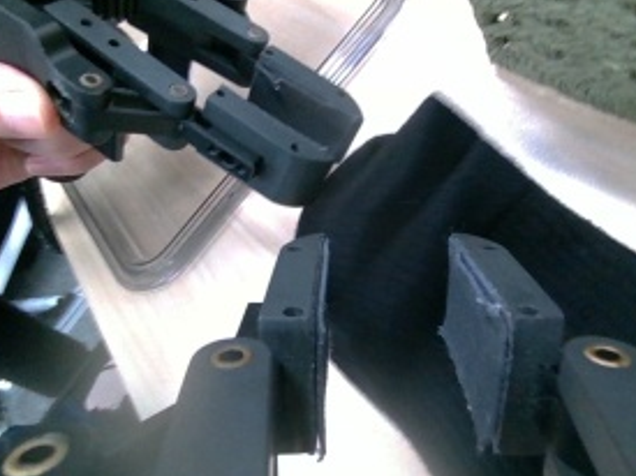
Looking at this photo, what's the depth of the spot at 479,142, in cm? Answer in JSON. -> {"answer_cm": 17}
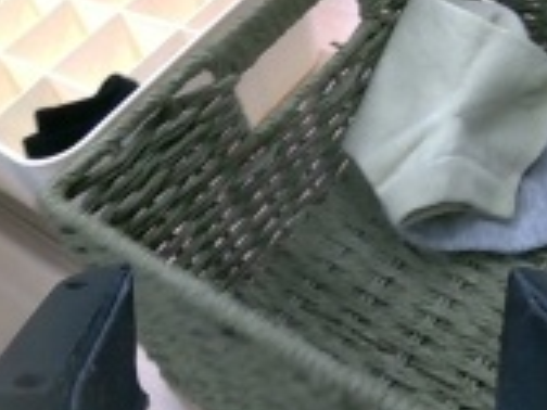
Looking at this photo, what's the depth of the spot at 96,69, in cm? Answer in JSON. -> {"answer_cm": 45}
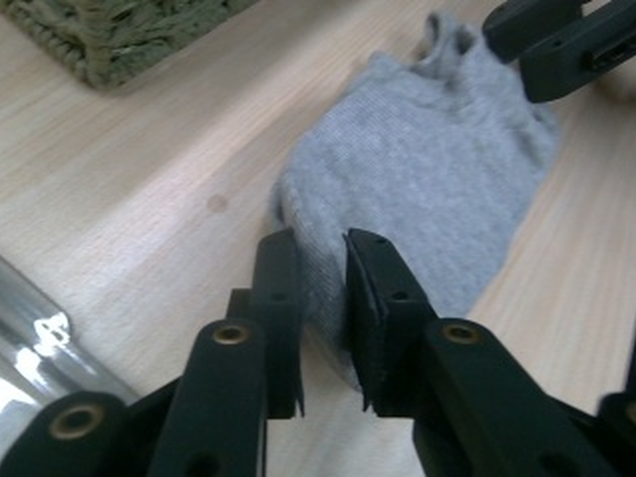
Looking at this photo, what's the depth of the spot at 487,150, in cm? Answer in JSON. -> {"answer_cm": 17}
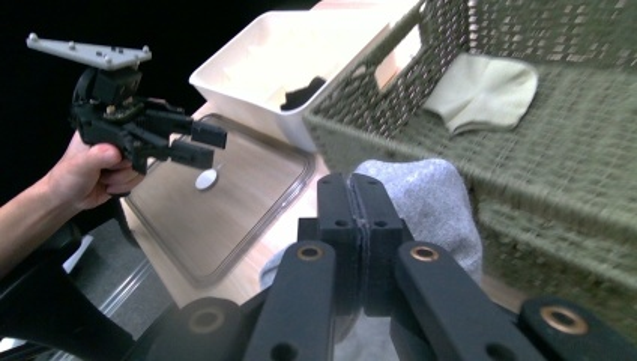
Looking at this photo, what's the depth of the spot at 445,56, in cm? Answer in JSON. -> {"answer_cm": 38}
